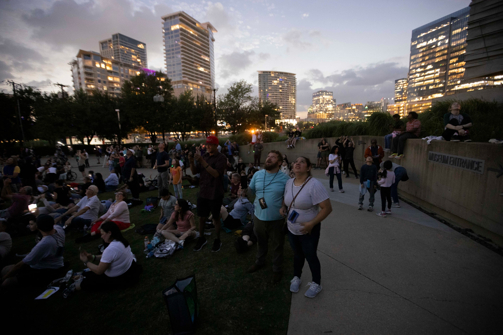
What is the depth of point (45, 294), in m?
3.403
